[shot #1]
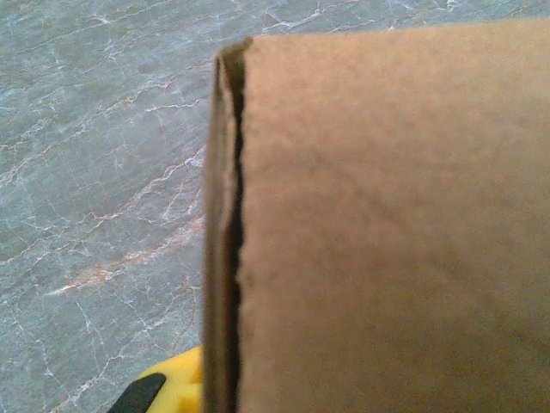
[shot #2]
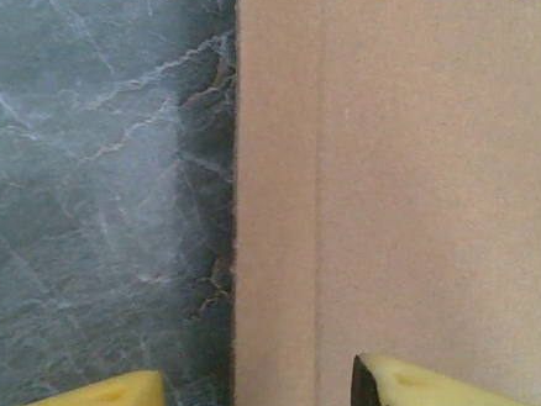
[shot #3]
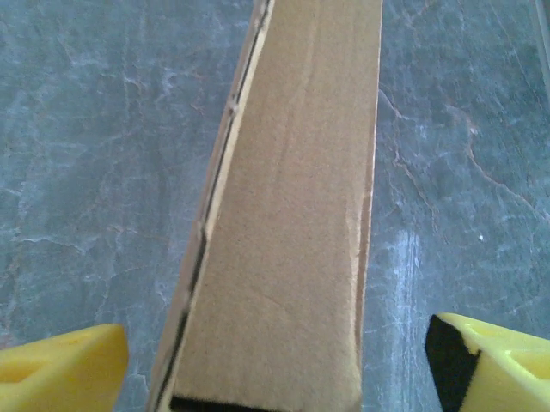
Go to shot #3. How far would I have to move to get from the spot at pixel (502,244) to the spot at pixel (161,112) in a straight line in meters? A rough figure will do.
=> ~0.27 m
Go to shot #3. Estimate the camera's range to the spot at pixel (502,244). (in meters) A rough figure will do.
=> ~0.24 m
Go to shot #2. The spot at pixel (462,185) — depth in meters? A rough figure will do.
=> ~0.16 m
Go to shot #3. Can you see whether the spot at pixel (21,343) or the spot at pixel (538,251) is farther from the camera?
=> the spot at pixel (538,251)
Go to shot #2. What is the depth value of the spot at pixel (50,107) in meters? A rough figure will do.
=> ~0.10 m
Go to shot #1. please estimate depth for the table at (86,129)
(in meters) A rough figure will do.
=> ~0.21 m
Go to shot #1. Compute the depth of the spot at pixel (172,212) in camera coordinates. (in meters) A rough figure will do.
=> ~0.18 m
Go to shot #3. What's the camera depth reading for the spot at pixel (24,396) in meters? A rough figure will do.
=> ~0.06 m
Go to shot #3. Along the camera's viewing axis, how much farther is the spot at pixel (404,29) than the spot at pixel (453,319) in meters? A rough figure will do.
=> ~0.24 m
